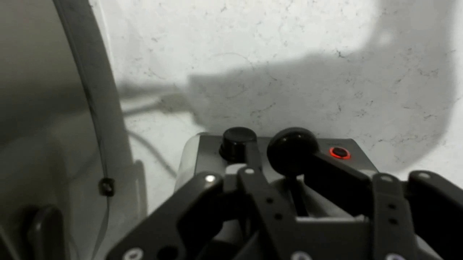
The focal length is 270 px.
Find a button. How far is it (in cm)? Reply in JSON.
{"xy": [340, 152], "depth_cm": 20.3}
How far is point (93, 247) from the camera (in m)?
0.219
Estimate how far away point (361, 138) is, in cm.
25.7
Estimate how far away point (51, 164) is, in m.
0.146
